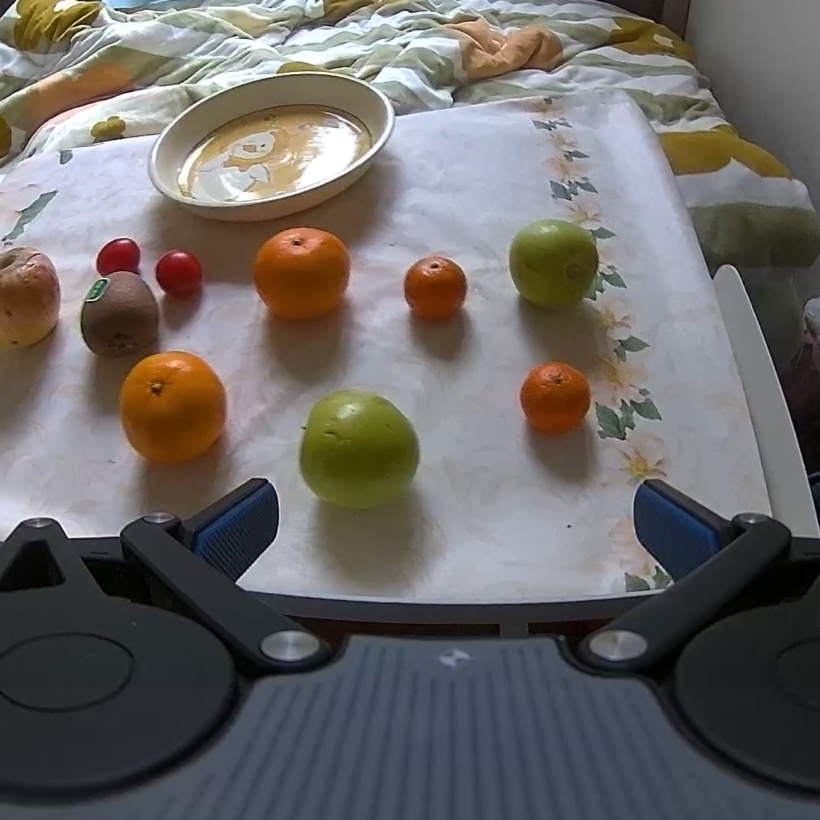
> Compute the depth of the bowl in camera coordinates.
42.2 centimeters
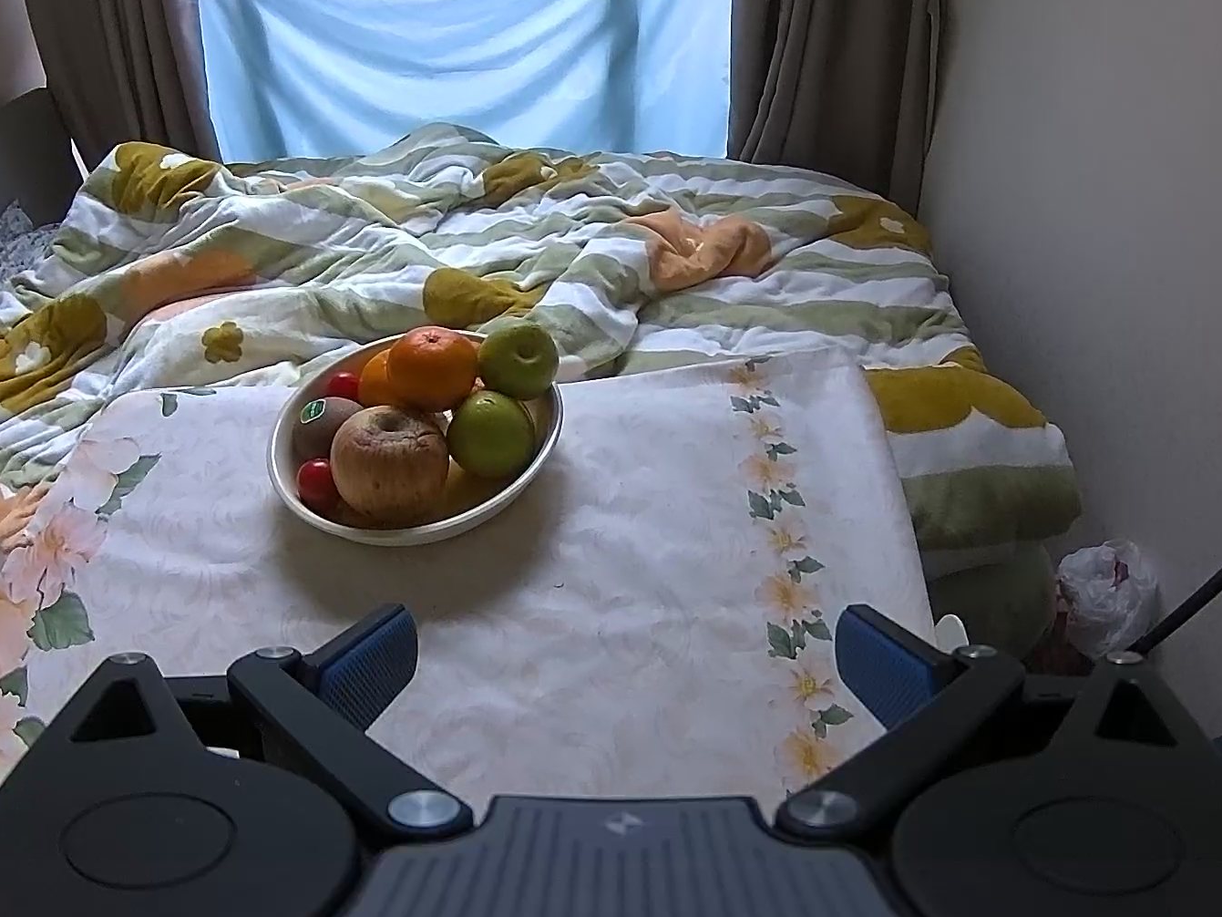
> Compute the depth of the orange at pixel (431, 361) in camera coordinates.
38.9 centimeters
